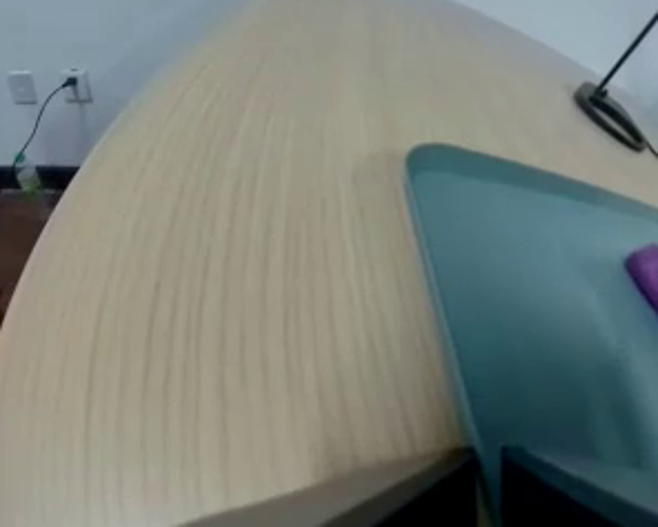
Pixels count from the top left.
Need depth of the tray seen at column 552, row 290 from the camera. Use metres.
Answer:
0.14
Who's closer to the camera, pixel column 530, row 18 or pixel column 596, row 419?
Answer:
pixel column 596, row 419
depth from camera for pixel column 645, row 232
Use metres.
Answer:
0.19
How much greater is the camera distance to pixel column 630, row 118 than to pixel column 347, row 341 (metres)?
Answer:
0.28
